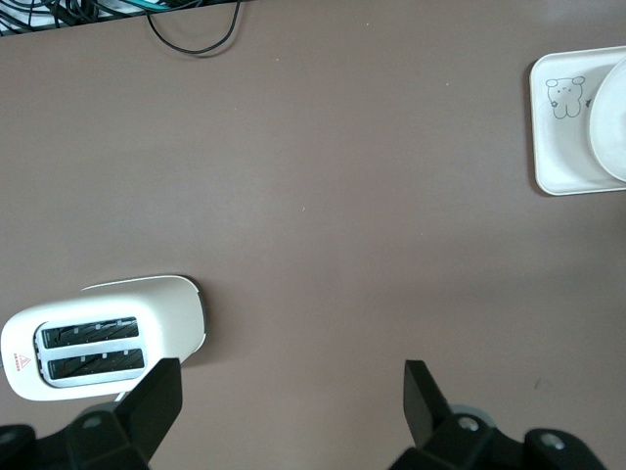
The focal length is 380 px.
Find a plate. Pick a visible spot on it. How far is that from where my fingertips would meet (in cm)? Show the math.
Where the fingertips would meet: pixel (292, 382), depth ≈ 16.4 cm
Plate: pixel (568, 168), depth ≈ 59.8 cm
Forward = object depth - fingertip depth = 59.8 - 16.4 = 43.4 cm
Right of the fingertips ≈ 41.3 cm
Down from the fingertips ≈ -17.4 cm
Straight-line distance = sqrt(forward^2 + right^2 + down^2) = sqrt(43.4^2 + 41.3^2 + (-17.4)^2) = 62.4 cm
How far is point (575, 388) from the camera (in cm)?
61.8
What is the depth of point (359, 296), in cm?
62.5
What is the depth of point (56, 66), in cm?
62.8
